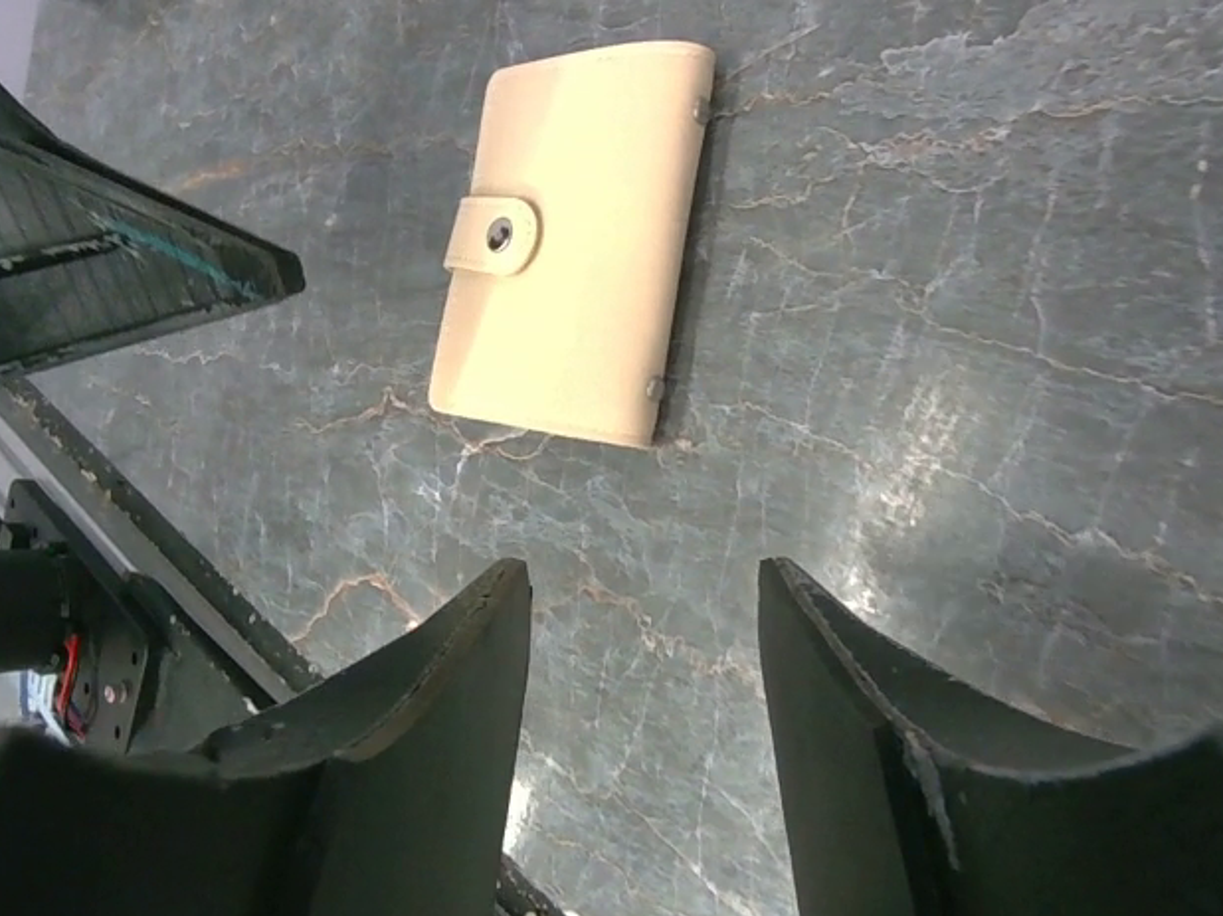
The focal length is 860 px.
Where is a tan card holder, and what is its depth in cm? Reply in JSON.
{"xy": [564, 256], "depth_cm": 23.0}
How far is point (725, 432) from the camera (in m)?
0.222
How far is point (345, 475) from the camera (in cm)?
32.0
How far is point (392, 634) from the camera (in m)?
0.300
